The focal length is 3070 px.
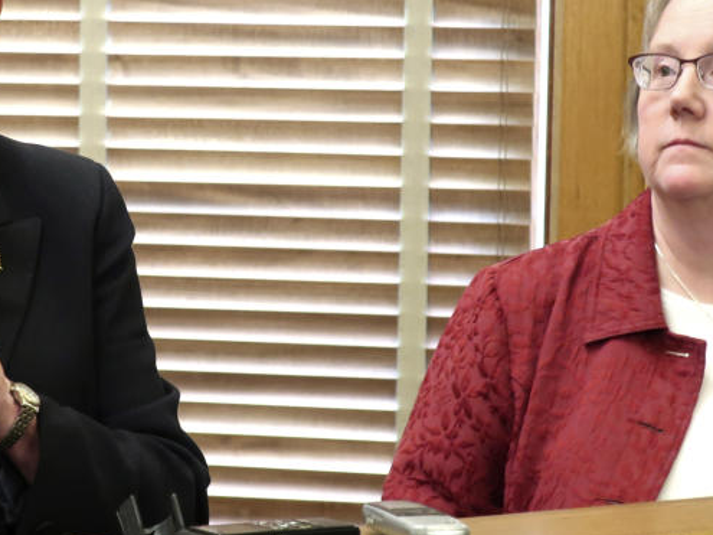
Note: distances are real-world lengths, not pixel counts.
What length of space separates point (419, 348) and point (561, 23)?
732 millimetres

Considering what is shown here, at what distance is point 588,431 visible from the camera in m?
4.09

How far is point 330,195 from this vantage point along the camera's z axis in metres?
6.25

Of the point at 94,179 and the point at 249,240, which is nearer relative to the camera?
the point at 94,179

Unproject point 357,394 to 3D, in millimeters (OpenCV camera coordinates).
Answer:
(3, 258, 6241)

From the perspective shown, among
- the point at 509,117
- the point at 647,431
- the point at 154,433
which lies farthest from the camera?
the point at 509,117

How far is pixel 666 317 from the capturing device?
168 inches

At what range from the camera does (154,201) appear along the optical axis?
248 inches

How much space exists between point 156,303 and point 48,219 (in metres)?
2.96

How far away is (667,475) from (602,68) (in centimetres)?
203

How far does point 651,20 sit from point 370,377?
1773 millimetres

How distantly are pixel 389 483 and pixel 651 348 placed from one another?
0.41 m

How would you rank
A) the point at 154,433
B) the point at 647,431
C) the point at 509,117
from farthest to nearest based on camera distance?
1. the point at 509,117
2. the point at 647,431
3. the point at 154,433

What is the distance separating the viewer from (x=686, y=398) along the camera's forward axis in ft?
13.4

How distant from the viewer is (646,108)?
4415 millimetres

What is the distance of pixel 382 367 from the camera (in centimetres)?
624

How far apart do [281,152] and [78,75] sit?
46cm

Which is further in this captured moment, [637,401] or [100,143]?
[100,143]

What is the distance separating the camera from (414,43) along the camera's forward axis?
621cm

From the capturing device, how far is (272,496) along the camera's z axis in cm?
621

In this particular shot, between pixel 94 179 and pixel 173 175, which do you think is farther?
pixel 173 175

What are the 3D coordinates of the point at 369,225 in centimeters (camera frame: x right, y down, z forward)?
(3, -8, 625)

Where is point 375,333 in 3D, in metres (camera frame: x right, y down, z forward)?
(0.04, 0.13, 6.25)
